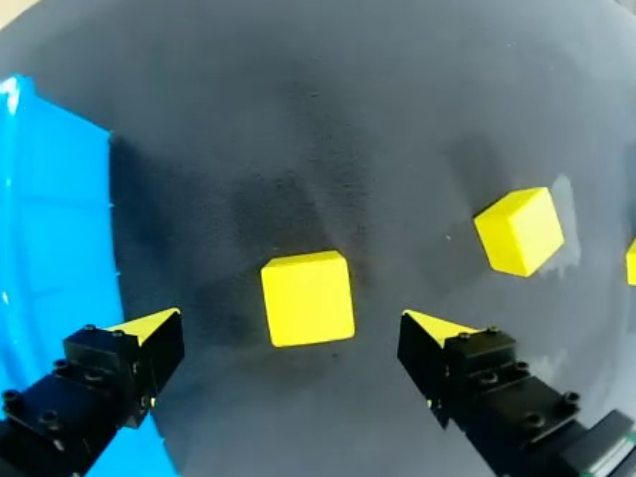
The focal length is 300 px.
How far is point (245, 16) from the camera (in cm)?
14.0
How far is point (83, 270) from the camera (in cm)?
10.3
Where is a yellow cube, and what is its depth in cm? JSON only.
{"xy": [306, 287], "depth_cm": 10.1}
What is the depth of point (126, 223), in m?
0.134
